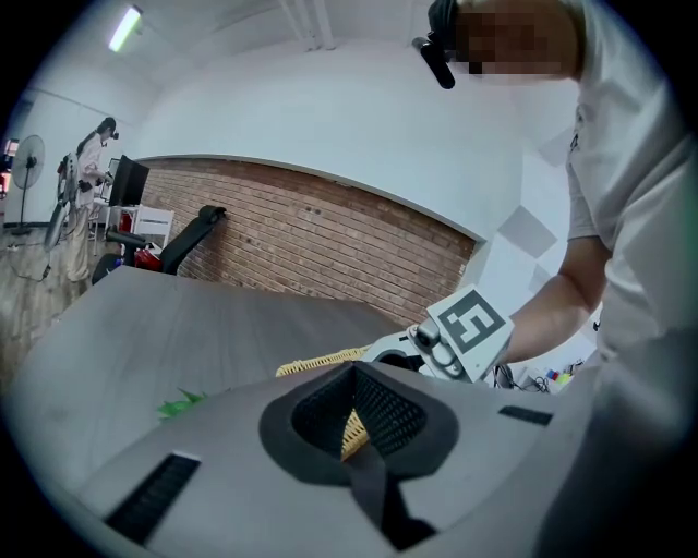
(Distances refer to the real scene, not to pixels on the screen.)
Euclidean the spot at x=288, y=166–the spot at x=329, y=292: 89.7 centimeters
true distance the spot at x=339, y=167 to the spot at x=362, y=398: 106.9 centimeters
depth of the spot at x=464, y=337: 14.4 centimeters
